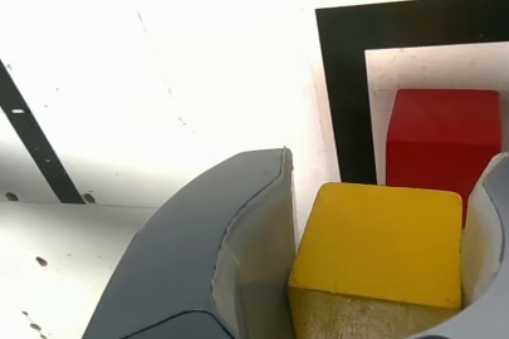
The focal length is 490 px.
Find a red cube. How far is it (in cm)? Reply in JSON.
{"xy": [443, 138], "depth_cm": 17.7}
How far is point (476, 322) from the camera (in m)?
0.065
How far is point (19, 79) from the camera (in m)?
0.258
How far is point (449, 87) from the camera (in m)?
0.200
